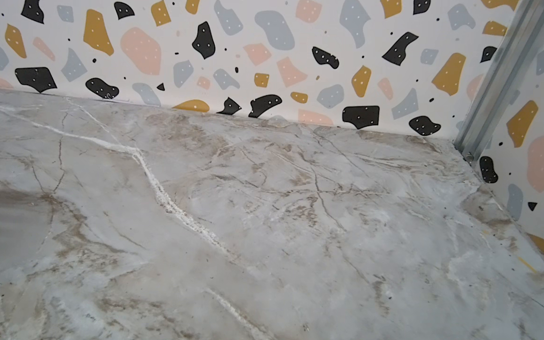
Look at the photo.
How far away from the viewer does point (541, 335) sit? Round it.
Maybe 23 centimetres.
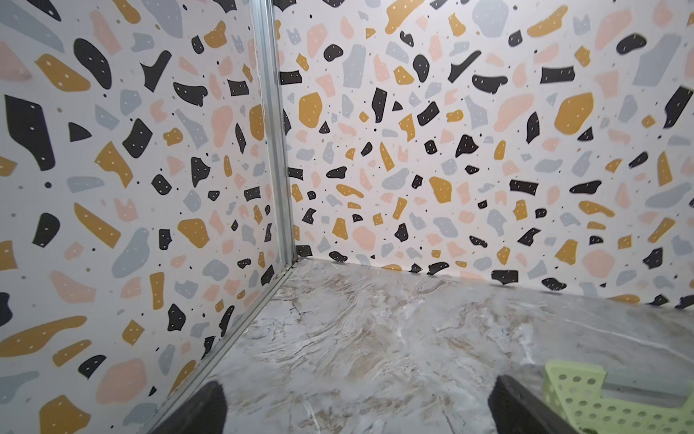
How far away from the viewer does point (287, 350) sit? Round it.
Maybe 42 centimetres.
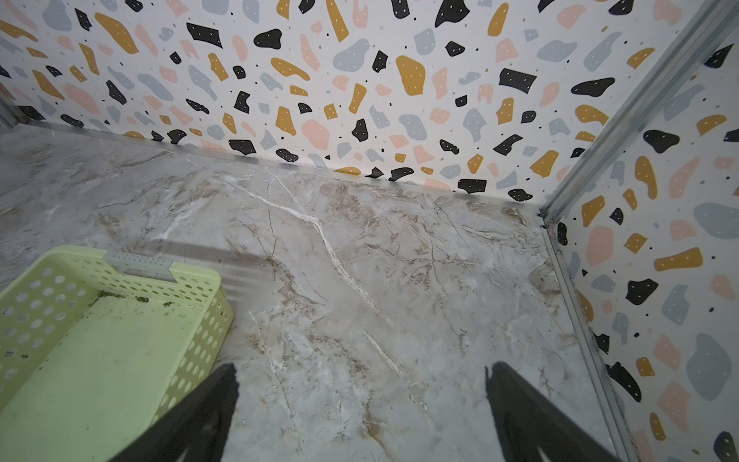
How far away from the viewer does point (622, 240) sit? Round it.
Maybe 39 centimetres.
